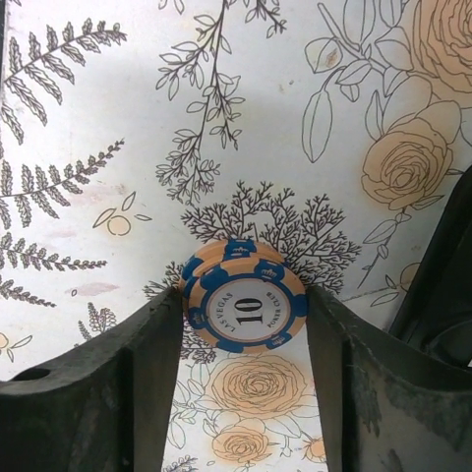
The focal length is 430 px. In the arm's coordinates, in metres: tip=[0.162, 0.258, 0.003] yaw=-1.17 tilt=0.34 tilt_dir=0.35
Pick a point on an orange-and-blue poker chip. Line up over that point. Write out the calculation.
Orange-and-blue poker chip: pixel (246, 313)
Going straight down, the gripper lands at: (243, 293)
Offset right in the picture ~ 0.000 m
Offset up in the picture ~ 0.000 m
Picture right, in the arm's axes = (cos(yaw), sin(yaw)) = (cos(-1.17), sin(-1.17)) = (0.390, -0.921)
Picture up, in the arm's axes = (-sin(yaw), cos(yaw)) = (0.921, 0.390)
Move = offset right * picture right + offset up * picture up = 0.000 * (0.390, -0.921) + 0.000 * (0.921, 0.390) = (0.000, 0.000) m
New position = tip + move = (0.162, 0.258) + (0.000, 0.000) = (0.162, 0.258) m
Distance to move = sqrt(0.000**2 + 0.000**2) = 0.000 m
Lined up before the move (within 0.02 m)? 0.000 < 0.02, so yes
